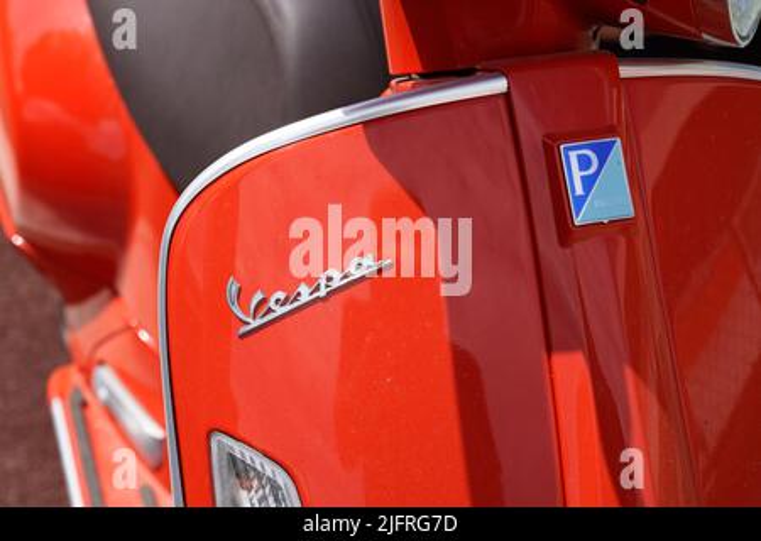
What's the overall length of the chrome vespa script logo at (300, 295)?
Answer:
0.11 m
